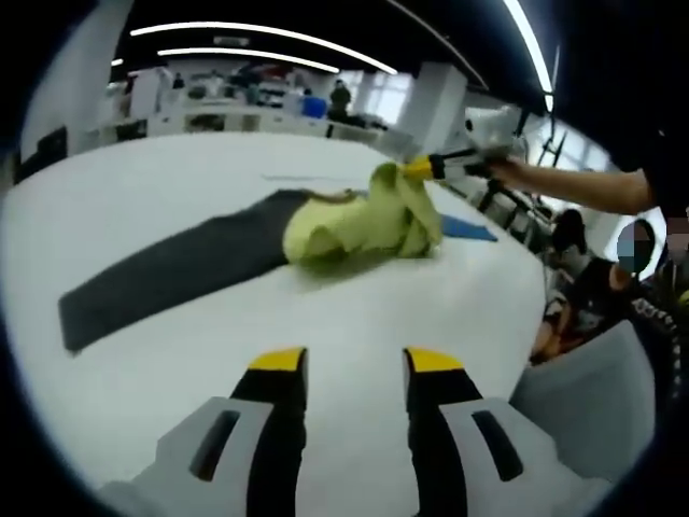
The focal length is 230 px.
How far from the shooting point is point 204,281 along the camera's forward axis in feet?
0.668

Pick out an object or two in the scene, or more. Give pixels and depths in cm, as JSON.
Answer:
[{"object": "long dark grey template", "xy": [183, 268], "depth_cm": 20.5}, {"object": "yellow-green garment", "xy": [361, 226], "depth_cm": 29.7}]

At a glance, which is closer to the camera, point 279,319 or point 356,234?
point 279,319

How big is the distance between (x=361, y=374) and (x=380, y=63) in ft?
20.016

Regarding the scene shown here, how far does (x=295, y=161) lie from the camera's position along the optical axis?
625 millimetres

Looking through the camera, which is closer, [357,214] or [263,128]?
[357,214]

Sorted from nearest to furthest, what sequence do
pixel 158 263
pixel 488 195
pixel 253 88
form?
pixel 158 263
pixel 488 195
pixel 253 88

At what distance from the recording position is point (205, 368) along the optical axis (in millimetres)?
138

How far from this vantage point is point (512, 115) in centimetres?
22.5

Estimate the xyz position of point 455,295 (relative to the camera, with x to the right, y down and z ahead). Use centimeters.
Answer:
(15.2, 6.2, 31.3)

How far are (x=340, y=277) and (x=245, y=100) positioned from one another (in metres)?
6.056

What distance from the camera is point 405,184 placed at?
340 mm

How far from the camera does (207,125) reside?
3.253 meters

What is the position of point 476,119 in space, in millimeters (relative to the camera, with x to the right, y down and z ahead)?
(178, -196, 256)

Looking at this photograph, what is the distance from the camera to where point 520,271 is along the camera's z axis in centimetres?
46.7

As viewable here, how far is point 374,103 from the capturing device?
483.0 centimetres

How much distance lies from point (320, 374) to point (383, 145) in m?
2.807

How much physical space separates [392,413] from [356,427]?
0.111 feet
